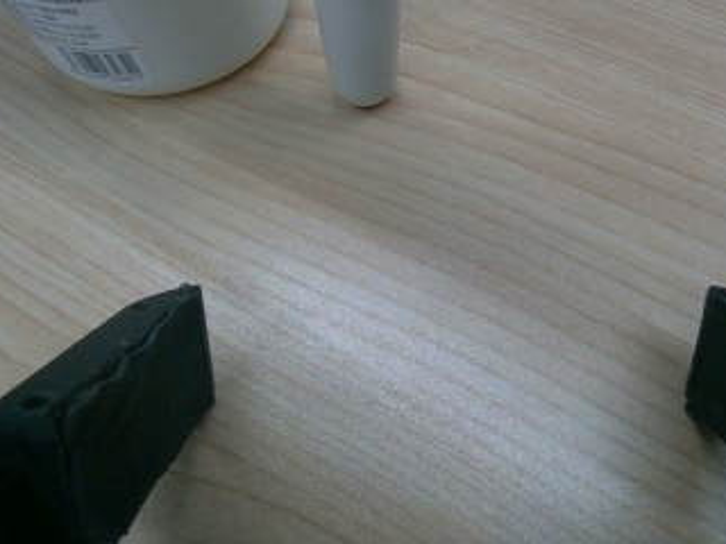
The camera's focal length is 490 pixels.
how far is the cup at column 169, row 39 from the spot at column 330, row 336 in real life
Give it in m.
about 0.081m
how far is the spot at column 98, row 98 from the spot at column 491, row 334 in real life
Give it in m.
about 0.122m
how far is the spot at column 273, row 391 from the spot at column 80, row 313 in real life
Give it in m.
about 0.047m
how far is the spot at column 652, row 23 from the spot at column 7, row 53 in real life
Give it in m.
about 0.189m
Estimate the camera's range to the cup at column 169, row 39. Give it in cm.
about 12.1cm
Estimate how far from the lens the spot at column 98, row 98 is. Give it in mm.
about 140mm
